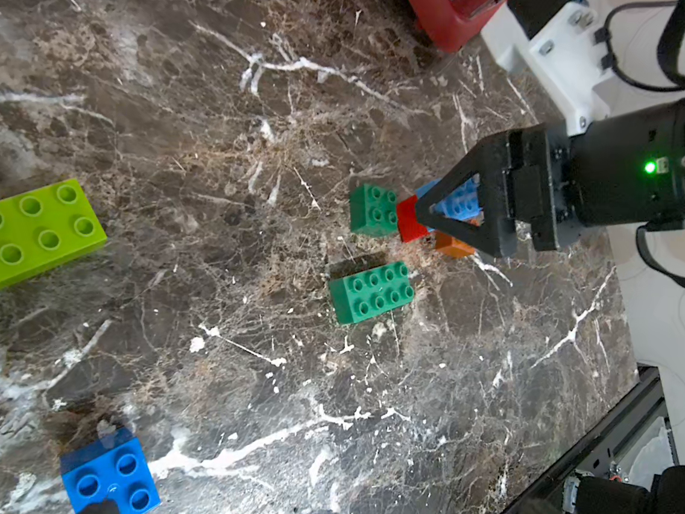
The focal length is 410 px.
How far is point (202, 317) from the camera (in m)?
0.248
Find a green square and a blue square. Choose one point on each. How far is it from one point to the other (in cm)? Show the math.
Green square: at (370, 202), depth ≈ 31.0 cm
Blue square: at (459, 207), depth ≈ 29.7 cm
Difference across the image ≈ 6.4 cm
Depth difference = 31.0 - 29.7 = 1.3 cm
Total distance = sqrt(difference across the image^2 + depth difference^2) = sqrt(6.4^2 + 1.3^2) = 6.5 cm
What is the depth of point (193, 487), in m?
0.234
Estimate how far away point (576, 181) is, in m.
0.228
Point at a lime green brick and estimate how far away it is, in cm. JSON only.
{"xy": [0, 242], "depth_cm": 18.1}
